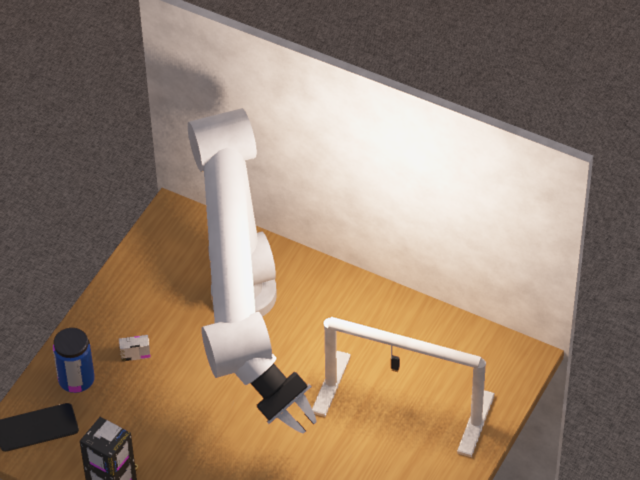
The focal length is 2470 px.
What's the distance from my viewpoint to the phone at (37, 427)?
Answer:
Approx. 16.3 feet.
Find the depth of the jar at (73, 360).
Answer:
Approx. 16.2 feet.
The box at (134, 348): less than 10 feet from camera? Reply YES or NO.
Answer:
NO.
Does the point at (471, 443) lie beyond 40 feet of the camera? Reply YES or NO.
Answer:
NO.
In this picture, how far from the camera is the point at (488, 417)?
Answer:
Approx. 16.3 feet.
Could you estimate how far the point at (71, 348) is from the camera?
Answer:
Approx. 16.2 feet.
